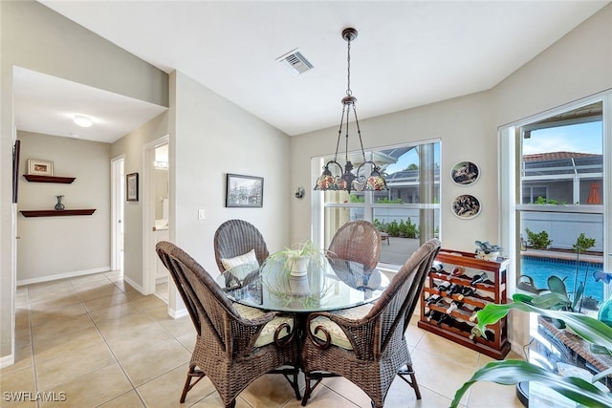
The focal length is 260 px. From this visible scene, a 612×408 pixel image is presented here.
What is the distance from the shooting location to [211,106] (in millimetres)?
3174

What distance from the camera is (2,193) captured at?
203 centimetres

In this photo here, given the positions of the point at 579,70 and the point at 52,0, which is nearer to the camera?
the point at 579,70

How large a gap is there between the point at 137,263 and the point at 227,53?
3.13 metres

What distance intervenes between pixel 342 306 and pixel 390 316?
0.31m

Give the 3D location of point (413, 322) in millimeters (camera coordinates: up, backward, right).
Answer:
(-1307, -2852, 1186)

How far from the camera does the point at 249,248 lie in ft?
9.31

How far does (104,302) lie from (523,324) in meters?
4.58

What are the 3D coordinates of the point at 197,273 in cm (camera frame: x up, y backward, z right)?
(-35, -128, -54)

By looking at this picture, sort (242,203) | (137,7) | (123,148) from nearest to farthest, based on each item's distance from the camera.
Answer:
1. (137,7)
2. (242,203)
3. (123,148)

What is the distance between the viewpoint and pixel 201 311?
57.6 inches

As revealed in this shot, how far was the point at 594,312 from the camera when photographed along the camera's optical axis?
69.1 inches

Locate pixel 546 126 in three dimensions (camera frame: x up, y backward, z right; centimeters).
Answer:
(62, -207, 192)

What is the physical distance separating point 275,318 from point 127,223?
3.39 m

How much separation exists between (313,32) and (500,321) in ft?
9.27

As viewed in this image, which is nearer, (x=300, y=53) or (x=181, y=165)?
(x=300, y=53)

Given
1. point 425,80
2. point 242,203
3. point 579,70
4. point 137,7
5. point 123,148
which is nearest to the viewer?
point 579,70

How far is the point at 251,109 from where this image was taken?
3.54 m

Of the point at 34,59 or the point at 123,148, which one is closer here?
the point at 34,59

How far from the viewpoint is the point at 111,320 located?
2.85 m

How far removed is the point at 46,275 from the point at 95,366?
3169 mm

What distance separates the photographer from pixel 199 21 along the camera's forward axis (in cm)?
213

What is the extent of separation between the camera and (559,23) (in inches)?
66.2
